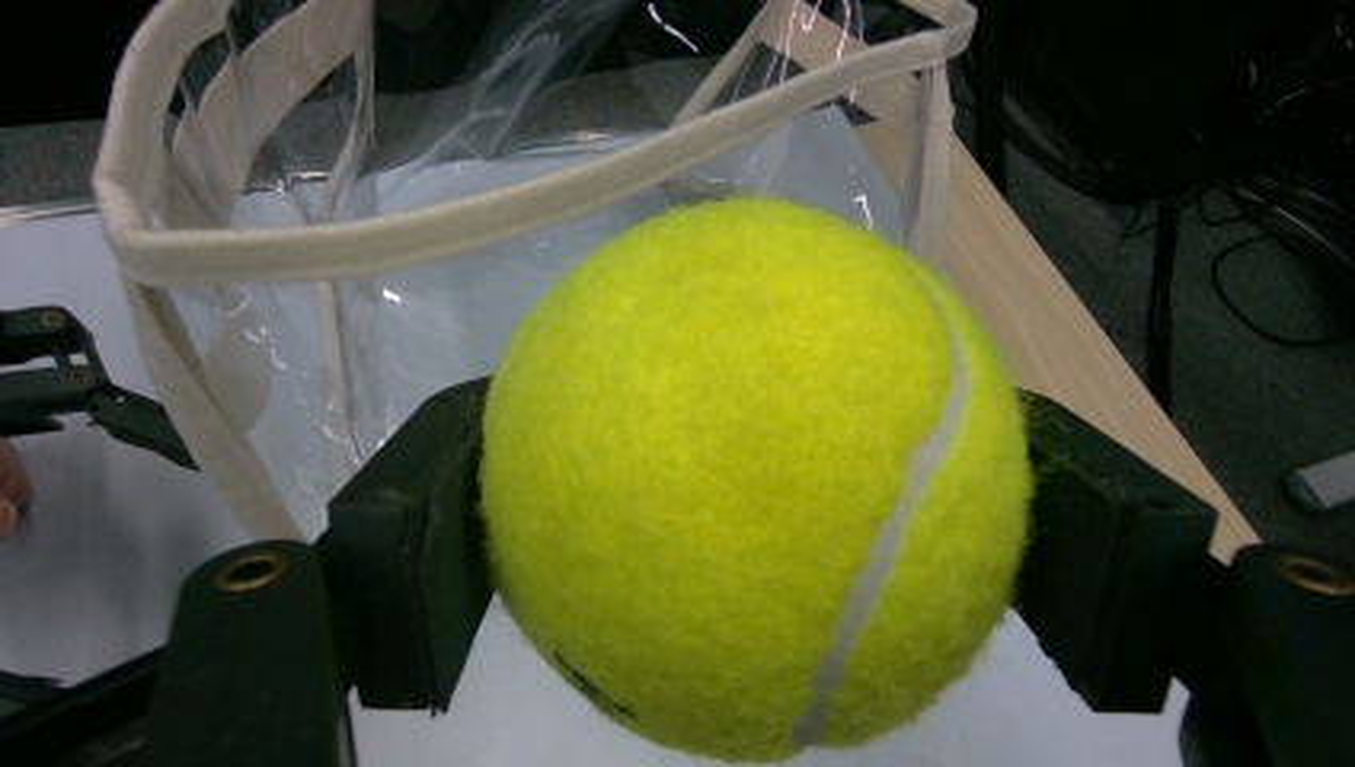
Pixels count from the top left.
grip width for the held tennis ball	5.0 cm
